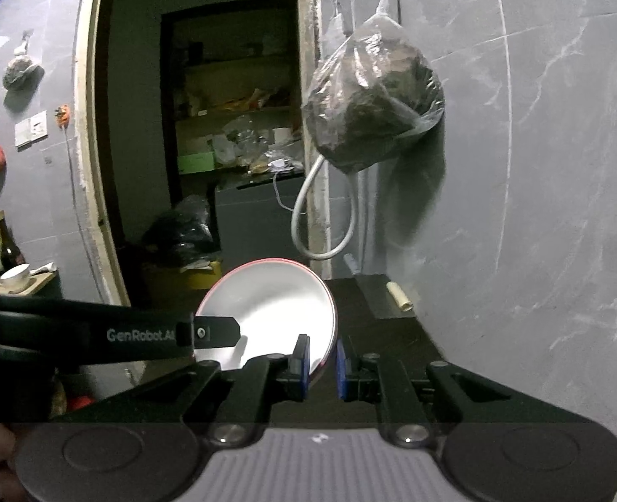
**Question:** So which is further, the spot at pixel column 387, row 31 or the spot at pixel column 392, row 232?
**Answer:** the spot at pixel column 392, row 232

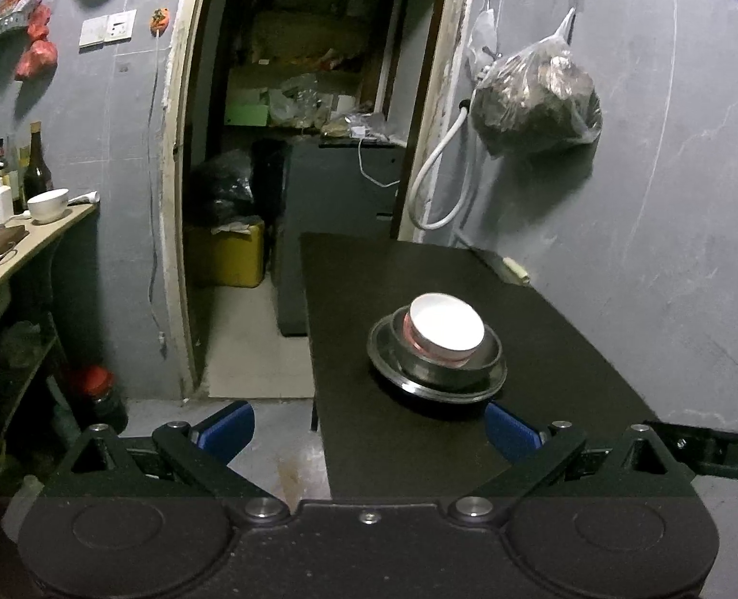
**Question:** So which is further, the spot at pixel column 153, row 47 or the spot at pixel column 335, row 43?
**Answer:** the spot at pixel column 335, row 43

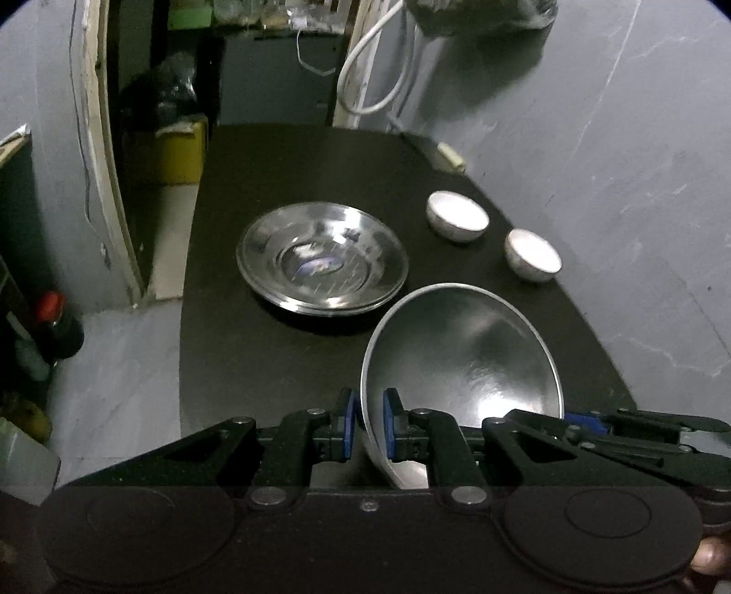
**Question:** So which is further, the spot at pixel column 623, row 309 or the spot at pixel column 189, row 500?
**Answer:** the spot at pixel column 623, row 309

